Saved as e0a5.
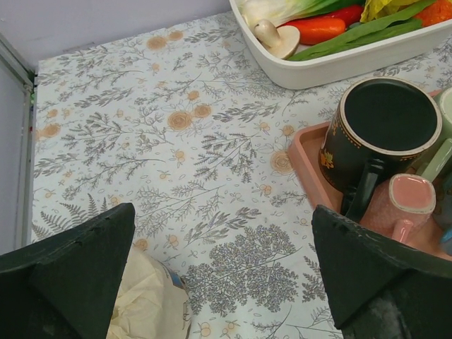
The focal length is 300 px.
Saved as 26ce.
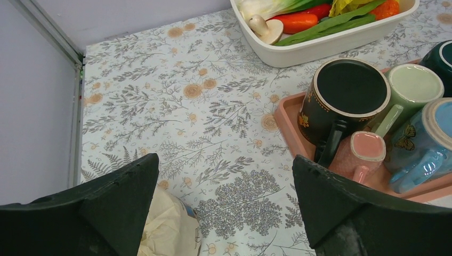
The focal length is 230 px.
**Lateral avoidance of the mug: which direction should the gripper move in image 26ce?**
left

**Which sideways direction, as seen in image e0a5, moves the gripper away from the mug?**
left

